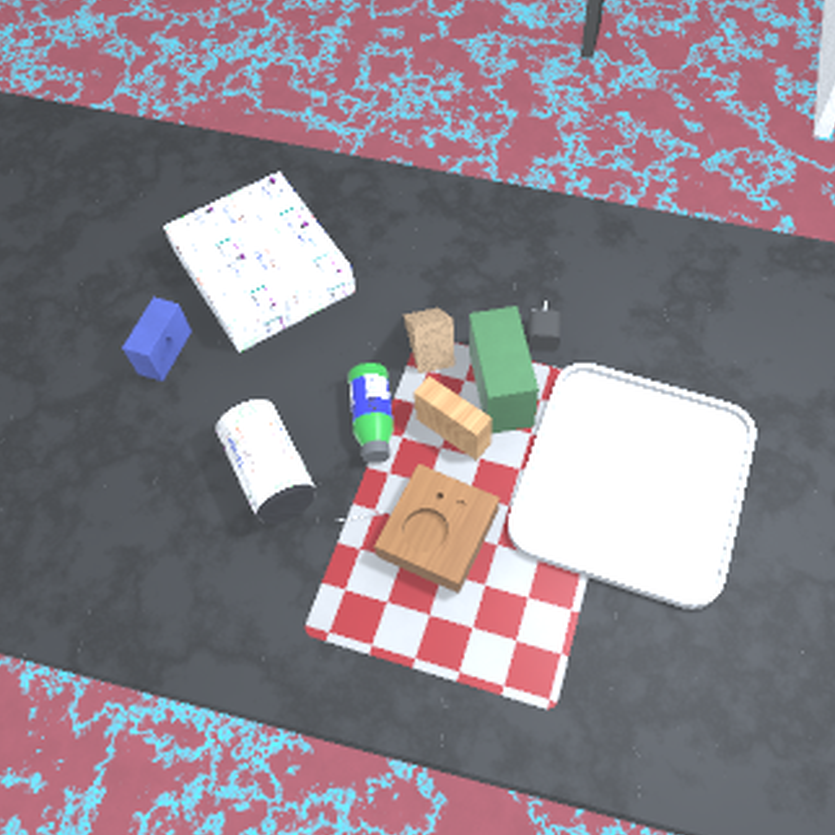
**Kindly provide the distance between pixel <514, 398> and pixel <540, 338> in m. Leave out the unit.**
0.120

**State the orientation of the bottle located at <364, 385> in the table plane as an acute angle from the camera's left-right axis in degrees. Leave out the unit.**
83

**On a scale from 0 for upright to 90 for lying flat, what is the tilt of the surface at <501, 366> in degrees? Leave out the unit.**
90

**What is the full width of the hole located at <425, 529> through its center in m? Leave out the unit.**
0.047

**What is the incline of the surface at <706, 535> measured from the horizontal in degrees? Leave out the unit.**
0

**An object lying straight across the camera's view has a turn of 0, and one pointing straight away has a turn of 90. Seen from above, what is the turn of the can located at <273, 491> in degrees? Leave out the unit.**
63

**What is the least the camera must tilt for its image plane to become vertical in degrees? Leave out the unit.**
62

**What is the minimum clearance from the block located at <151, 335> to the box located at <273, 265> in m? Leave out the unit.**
0.033

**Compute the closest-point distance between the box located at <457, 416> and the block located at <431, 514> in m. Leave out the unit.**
0.041

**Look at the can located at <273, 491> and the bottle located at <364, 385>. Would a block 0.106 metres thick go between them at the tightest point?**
no

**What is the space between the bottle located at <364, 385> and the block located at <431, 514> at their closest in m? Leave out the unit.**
0.034

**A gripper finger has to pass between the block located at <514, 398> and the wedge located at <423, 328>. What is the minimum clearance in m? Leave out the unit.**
0.020

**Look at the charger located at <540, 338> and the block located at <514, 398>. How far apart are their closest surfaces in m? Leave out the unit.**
0.014

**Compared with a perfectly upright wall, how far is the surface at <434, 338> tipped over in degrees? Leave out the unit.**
1

